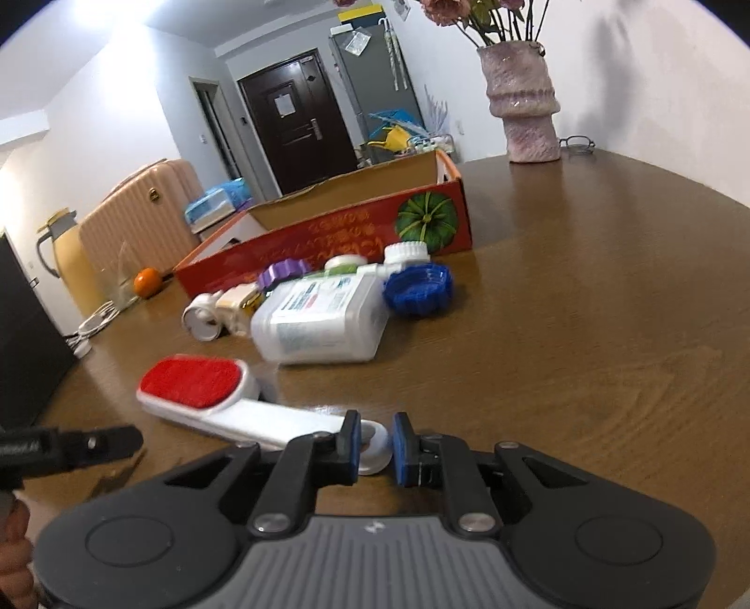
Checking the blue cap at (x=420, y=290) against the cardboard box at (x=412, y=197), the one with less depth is the blue cap.
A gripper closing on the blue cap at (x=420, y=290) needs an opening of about 5.0 cm.
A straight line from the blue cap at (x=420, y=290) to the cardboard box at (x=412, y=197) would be 9.6 cm long.
